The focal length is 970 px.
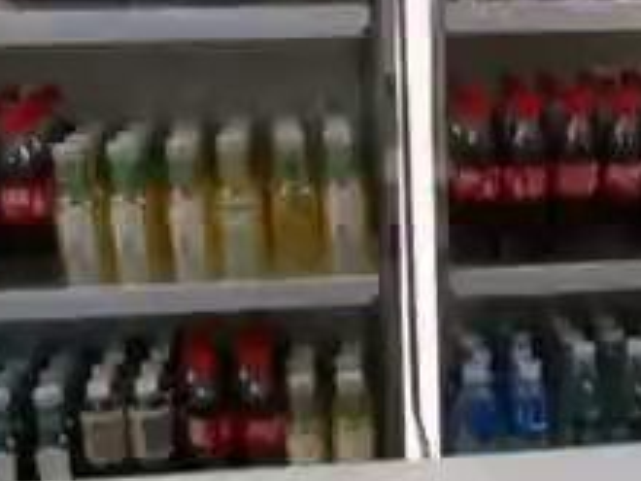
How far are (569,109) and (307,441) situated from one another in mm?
604

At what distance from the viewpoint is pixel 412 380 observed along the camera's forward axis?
128.1 centimetres

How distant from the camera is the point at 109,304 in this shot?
1350mm

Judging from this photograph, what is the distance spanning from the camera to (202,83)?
1.67 m

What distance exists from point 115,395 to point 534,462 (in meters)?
0.93

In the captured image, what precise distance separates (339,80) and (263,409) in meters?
0.60

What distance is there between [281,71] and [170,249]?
1.442 ft

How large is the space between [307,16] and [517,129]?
0.32 metres

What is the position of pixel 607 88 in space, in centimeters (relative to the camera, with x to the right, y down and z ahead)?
(44.3, -23.1, 147.6)

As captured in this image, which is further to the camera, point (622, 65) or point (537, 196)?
point (622, 65)

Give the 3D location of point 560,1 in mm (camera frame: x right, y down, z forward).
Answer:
(326, -318, 1313)

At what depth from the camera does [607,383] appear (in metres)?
1.39

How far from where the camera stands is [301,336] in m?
1.54

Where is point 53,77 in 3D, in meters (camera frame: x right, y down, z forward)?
(-0.422, -0.256, 1.658)

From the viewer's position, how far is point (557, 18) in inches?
51.54

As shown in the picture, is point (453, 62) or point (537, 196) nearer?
point (537, 196)

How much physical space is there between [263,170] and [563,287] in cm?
45.2

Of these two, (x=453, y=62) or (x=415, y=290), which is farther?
(x=453, y=62)

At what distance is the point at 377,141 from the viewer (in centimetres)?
129.3

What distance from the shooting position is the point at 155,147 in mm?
1411

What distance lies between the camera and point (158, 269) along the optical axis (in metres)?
1.38
